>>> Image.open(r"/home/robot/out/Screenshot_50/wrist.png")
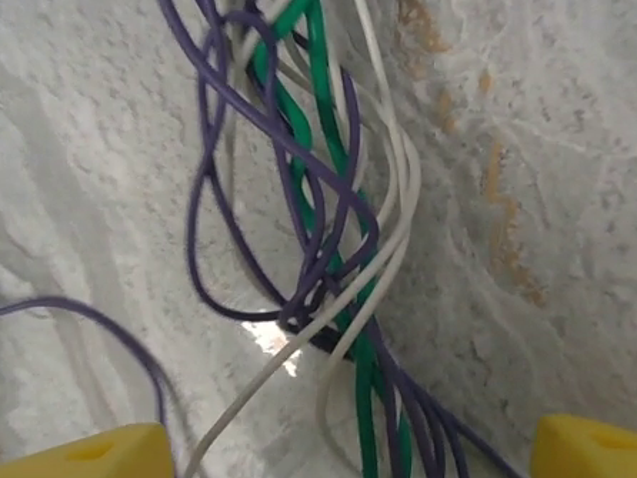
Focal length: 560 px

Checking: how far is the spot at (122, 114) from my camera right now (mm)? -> I'd estimate 140 mm.
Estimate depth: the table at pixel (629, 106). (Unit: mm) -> Somewhere near 100 mm.
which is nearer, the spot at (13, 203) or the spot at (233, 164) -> The spot at (233, 164) is closest.
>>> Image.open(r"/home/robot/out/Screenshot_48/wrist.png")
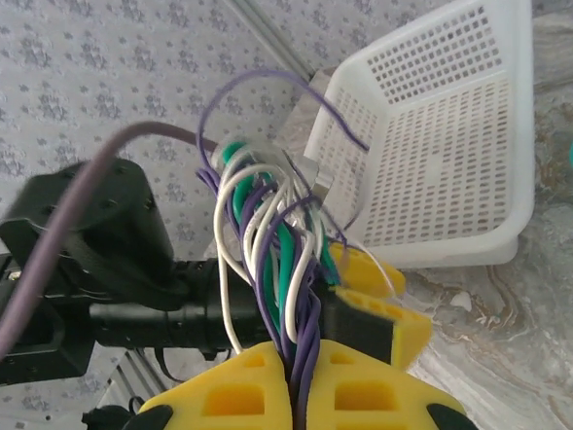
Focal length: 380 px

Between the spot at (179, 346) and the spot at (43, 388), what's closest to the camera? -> Should be the spot at (179, 346).
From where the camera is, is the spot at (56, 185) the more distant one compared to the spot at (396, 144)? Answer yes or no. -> No.
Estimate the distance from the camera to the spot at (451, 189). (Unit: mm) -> I'd estimate 440 mm.
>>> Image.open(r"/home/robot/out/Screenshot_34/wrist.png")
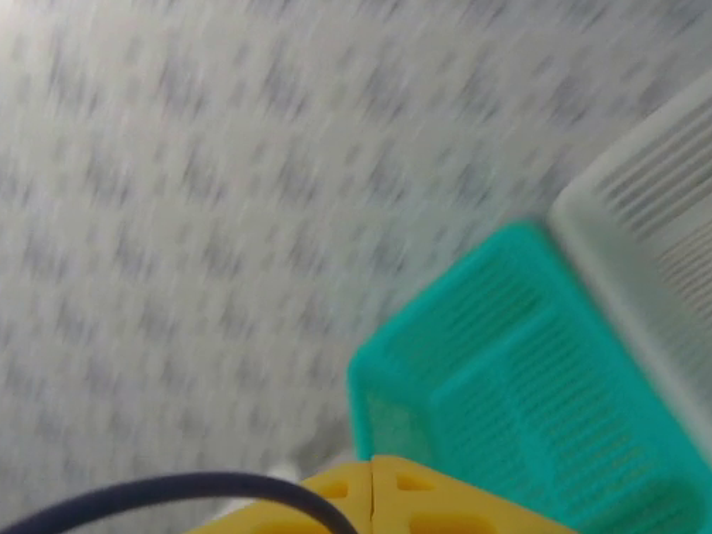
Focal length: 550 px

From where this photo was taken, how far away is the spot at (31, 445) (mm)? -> 704 mm from the camera.
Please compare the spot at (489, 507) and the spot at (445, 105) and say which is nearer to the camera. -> The spot at (489, 507) sits closer.
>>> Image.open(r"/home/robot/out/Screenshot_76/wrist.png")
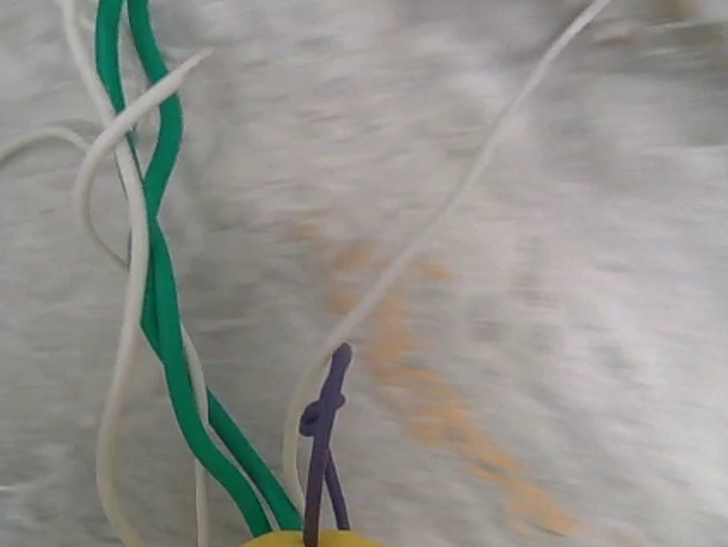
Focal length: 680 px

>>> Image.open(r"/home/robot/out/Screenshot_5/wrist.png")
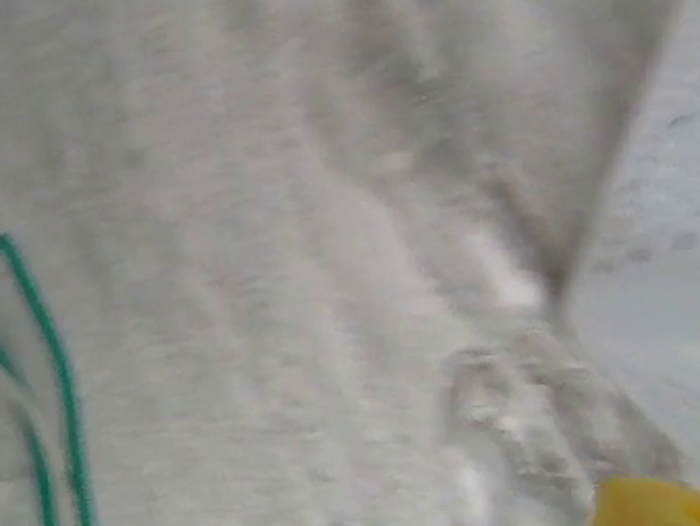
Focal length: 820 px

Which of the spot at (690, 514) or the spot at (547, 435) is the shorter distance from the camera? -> Pretty sure it's the spot at (690, 514).
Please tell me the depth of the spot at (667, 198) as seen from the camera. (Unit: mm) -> Roughly 242 mm from the viewpoint.
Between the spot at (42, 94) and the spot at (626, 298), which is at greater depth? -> The spot at (626, 298), by depth.
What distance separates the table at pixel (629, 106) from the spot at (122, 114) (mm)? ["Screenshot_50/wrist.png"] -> Looks like 114 mm.
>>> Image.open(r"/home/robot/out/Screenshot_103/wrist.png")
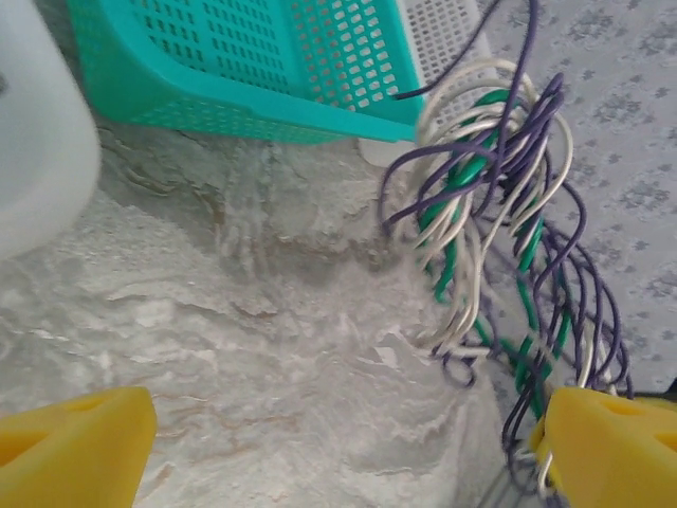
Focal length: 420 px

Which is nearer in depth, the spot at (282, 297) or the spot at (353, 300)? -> That's the spot at (282, 297).
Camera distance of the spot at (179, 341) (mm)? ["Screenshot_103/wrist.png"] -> It's about 250 mm away.
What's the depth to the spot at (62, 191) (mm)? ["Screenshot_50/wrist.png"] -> Somewhere near 146 mm.
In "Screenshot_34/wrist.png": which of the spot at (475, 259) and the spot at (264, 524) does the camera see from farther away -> It would be the spot at (475, 259).
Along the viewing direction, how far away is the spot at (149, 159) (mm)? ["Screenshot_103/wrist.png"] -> Somewhere near 264 mm.
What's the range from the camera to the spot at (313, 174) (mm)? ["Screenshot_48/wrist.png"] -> The spot at (313, 174) sits about 203 mm away.
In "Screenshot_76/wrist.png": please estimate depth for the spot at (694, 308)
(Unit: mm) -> 122 mm, roughly.
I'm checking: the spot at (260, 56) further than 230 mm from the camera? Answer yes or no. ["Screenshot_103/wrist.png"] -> Yes.
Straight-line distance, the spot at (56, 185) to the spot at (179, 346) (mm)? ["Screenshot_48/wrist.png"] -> Close to 114 mm.
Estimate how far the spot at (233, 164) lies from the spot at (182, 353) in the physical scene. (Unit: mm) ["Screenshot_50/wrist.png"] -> The distance is about 46 mm.
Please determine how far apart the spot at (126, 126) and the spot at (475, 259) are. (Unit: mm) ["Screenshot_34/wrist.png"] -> Looks like 358 mm.
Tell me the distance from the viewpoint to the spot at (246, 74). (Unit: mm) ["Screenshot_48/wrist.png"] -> That's 849 mm.
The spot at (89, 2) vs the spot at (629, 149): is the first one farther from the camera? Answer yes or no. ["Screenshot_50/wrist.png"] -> Yes.
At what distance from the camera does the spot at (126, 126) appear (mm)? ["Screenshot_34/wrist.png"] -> I'd say 486 mm.
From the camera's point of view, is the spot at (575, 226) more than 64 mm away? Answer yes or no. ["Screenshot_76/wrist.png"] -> Yes.
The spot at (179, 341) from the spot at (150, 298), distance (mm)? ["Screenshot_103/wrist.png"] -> Around 31 mm.
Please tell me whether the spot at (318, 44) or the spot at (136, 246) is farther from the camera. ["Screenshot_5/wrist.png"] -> My answer is the spot at (318, 44).
